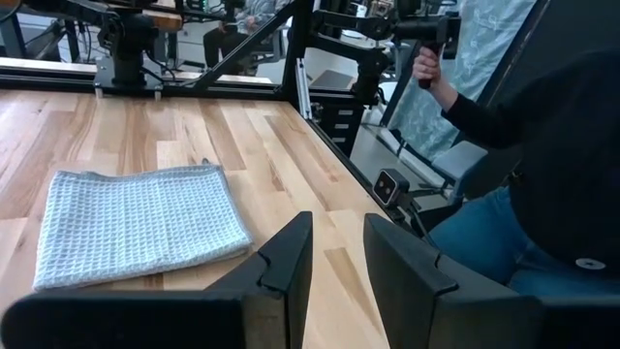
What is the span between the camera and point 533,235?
73.8 cm

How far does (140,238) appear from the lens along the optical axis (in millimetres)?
350

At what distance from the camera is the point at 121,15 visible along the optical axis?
1.979 ft

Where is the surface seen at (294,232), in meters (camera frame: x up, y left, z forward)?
(-0.015, 0.005, 0.088)

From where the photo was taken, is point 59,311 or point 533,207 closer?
point 59,311

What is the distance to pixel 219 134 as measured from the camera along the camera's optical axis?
0.642 metres

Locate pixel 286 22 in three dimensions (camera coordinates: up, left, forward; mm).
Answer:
(396, 67, 799)

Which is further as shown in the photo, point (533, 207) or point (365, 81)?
point (365, 81)

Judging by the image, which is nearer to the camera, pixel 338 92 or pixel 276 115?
pixel 276 115

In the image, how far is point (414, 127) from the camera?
3564 mm

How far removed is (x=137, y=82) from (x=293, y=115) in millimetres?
368

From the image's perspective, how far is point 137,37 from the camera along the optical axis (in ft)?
2.067

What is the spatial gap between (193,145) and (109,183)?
18.5 cm

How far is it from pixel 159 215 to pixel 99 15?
1.620 feet

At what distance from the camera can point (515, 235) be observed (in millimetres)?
788

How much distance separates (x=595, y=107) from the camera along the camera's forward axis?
610mm

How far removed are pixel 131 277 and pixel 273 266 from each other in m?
0.312

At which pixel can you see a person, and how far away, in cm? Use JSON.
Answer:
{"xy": [542, 166], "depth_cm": 69.8}
